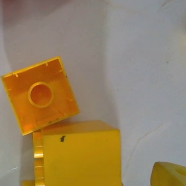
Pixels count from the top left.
end effector tip to the legos located at 40,103 distance (cm): 3.7
